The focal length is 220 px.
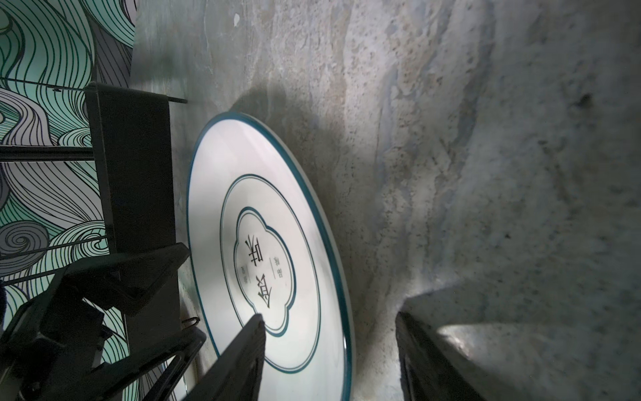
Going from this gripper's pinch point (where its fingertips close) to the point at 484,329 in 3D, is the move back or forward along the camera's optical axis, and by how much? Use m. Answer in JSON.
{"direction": "back", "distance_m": 0.019}

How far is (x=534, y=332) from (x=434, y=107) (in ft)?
0.235

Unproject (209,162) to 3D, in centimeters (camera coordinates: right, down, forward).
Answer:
(-9.0, -2.4, 16.8)

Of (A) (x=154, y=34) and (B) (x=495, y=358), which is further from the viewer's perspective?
(A) (x=154, y=34)

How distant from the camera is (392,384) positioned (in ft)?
0.340

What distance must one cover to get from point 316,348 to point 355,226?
0.076m

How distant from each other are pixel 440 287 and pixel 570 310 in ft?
0.109

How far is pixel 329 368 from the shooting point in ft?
0.386

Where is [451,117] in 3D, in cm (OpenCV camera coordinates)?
(4.0, -2.5, 7.5)

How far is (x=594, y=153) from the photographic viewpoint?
0.055 meters

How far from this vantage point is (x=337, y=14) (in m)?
0.101

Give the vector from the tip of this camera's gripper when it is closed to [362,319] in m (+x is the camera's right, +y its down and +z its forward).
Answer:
(0.017, 0.006, 0.017)

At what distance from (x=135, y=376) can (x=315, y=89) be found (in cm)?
17.2

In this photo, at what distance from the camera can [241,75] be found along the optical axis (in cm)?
16.3

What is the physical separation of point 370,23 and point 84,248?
37.20 inches

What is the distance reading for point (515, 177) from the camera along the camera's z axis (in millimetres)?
65

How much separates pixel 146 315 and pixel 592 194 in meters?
0.355

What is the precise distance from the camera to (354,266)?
0.362 ft

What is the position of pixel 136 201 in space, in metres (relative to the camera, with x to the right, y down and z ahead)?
(-0.187, 0.004, 0.218)

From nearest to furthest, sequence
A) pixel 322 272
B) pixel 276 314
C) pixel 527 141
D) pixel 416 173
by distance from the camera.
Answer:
pixel 527 141
pixel 416 173
pixel 322 272
pixel 276 314

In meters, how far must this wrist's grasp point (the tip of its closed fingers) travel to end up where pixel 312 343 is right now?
0.050

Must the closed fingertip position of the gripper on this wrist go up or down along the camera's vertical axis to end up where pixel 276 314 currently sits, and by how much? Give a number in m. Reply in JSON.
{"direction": "down", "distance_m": 0.027}

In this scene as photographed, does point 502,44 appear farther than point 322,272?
No

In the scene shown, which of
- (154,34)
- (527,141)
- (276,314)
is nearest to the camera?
(527,141)

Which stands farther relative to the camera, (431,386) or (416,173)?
(416,173)

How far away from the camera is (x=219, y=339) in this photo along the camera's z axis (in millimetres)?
76

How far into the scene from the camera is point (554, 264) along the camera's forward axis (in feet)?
0.202
